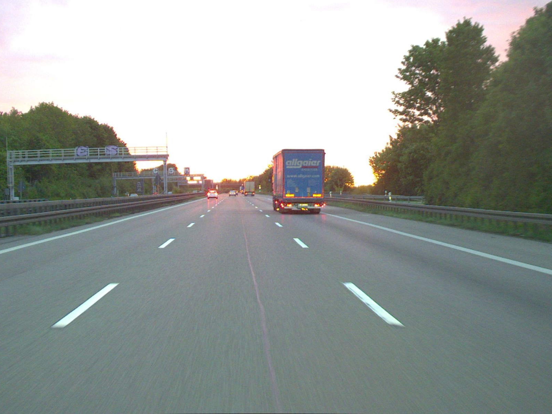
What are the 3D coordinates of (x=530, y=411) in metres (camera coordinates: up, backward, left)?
(-1.45, -8.47, -1.82)

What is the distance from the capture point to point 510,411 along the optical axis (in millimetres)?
8452

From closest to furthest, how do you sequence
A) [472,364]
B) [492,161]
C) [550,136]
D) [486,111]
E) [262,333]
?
[472,364]
[262,333]
[550,136]
[492,161]
[486,111]

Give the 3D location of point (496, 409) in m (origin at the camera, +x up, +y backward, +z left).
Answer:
(-1.44, -8.48, -1.57)

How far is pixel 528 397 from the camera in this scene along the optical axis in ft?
29.7

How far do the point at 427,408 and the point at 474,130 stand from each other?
61.5 meters

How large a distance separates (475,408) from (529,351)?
318 centimetres

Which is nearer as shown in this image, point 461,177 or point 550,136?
point 550,136

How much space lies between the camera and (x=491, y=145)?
215 ft

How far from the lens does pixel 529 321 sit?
1419cm

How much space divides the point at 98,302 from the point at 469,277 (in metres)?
7.23

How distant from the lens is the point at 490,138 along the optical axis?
65.0 meters

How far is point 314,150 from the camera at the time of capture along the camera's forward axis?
71623mm

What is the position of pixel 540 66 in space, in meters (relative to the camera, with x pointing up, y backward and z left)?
(6.16, -52.30, -11.66)

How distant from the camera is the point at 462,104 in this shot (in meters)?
71.8

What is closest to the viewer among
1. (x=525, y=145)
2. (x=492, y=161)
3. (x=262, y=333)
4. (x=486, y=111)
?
(x=262, y=333)

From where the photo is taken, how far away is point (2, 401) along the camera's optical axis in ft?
29.2

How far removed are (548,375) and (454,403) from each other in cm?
162

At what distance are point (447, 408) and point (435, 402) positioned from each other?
295mm

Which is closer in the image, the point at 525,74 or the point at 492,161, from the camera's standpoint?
the point at 525,74

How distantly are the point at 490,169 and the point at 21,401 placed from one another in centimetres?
5733

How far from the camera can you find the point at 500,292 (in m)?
18.1

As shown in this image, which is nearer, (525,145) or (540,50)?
(540,50)
